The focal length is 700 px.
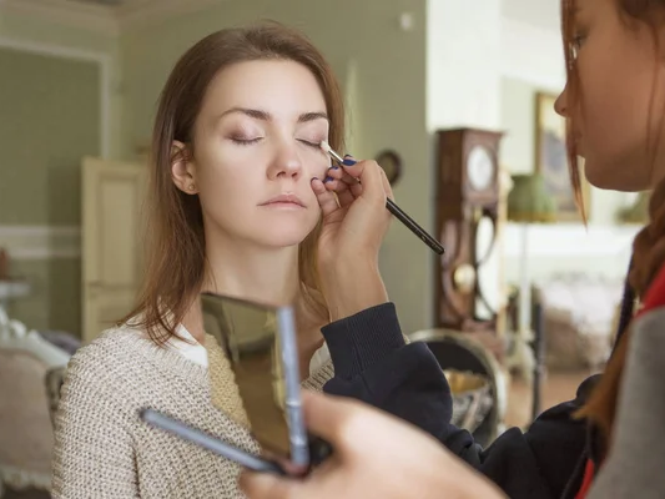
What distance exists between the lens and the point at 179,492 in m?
0.85

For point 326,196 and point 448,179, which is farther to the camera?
point 448,179

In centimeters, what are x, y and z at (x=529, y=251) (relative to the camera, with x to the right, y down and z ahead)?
(164, 2, 577)

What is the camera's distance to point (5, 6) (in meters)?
5.05

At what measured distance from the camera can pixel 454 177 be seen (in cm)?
342

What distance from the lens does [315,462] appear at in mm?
436

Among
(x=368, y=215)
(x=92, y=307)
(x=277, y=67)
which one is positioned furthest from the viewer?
(x=92, y=307)

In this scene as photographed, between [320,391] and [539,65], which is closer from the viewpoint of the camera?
[320,391]

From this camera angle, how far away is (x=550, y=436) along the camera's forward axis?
67cm

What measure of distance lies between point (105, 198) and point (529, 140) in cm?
341

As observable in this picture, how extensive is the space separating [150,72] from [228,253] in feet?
15.5

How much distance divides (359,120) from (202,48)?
2.87m

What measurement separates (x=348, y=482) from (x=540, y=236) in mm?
5712

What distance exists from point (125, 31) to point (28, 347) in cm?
361

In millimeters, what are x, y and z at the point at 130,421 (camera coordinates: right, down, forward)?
(-243, 206, 842)

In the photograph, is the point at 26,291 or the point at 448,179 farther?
the point at 26,291

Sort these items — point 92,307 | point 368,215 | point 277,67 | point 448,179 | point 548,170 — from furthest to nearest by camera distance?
point 548,170
point 92,307
point 448,179
point 277,67
point 368,215

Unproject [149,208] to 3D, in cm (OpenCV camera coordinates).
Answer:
(-27, -6, 104)

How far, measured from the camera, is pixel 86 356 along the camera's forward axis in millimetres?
877

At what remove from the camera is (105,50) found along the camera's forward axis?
5562 mm

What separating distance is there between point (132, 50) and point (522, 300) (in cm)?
355

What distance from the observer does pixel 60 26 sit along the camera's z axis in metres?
5.37

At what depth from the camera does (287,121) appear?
0.92 metres
